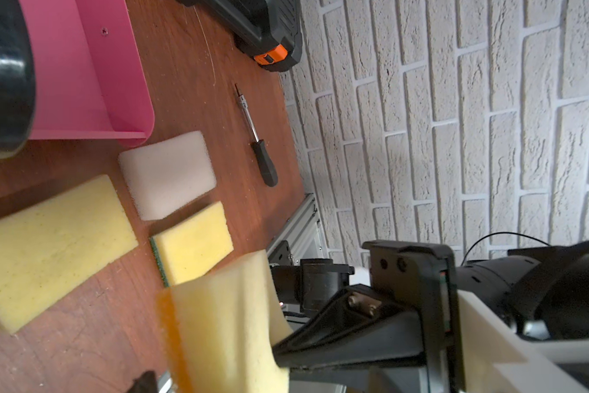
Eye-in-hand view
If the white sponge located at (168, 169) gets towed away from the middle of the image, which side goes first, left or right?
Answer:
Left
Rotating the image by a full turn, which half holds the white sponge located at (168, 169), left or right?
Answer:
Left
If the hand sits mid-frame, which side of it, right or left, has more room to spare because of the yellow sponge located at (23, 258)?
Answer:
Right
Would it be wrong to say the yellow sponge located at (23, 258) is in the left half of the picture?
Answer:
No
